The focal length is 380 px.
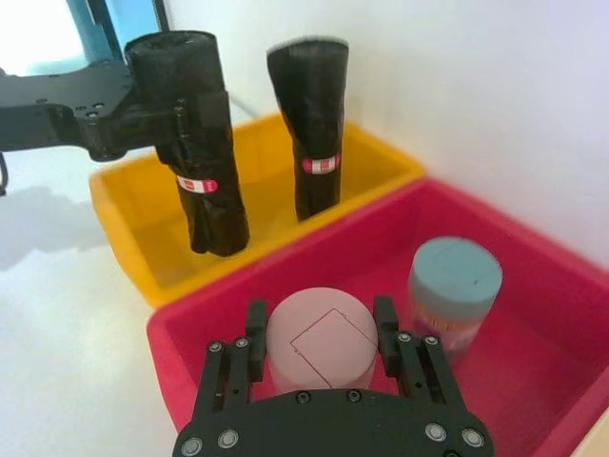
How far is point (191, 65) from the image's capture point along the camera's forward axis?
21.1cm

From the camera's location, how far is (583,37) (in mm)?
202

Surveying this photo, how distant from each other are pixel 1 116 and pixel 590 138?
33.4 cm

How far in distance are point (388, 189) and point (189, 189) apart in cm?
15.3

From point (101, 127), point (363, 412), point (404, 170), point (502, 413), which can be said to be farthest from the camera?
point (404, 170)

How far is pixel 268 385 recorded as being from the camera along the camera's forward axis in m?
0.25

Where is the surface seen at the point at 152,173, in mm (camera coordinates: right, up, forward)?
(-145, 52, 353)

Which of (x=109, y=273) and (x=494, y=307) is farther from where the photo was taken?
(x=109, y=273)

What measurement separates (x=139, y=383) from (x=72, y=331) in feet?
0.26

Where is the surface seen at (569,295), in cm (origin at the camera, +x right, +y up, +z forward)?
(17.0, -4.3, 23.9)

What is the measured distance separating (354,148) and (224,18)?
11.78 inches

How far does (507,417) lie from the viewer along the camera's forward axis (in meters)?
0.23

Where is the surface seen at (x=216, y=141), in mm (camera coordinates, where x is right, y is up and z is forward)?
(-59, 58, 247)

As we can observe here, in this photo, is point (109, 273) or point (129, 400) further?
point (109, 273)

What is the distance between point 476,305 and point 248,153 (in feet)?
0.91

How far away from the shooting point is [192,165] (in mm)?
251

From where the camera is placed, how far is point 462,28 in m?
0.26

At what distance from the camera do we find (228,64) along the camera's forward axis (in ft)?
1.83

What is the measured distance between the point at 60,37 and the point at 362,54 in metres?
1.47

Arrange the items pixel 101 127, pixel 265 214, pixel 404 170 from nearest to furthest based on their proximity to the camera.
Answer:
pixel 101 127 → pixel 404 170 → pixel 265 214

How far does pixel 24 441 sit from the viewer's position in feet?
0.78

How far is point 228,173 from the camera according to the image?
0.886 feet
